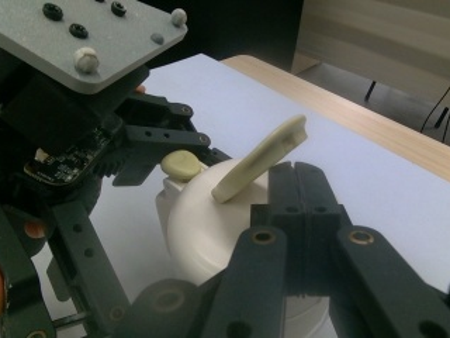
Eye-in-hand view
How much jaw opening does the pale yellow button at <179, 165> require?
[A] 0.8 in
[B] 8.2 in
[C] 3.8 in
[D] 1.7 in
A
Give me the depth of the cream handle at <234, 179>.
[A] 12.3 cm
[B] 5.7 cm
A
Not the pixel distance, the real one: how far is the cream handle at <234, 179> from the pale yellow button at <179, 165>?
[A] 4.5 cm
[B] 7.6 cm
A
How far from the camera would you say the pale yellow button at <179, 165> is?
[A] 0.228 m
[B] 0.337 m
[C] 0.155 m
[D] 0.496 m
C
